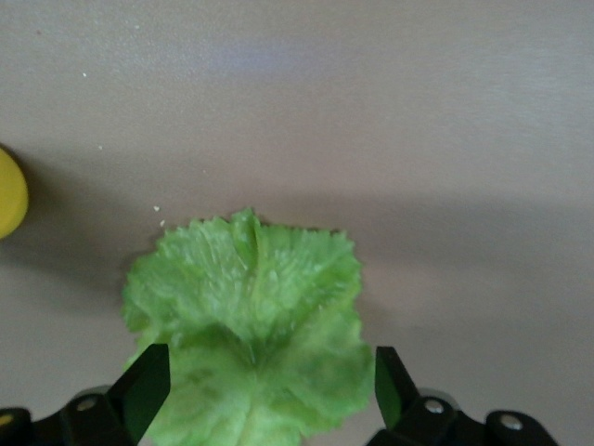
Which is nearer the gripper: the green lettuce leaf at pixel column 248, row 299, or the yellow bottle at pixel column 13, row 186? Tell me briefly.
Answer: It's the green lettuce leaf that's closer.
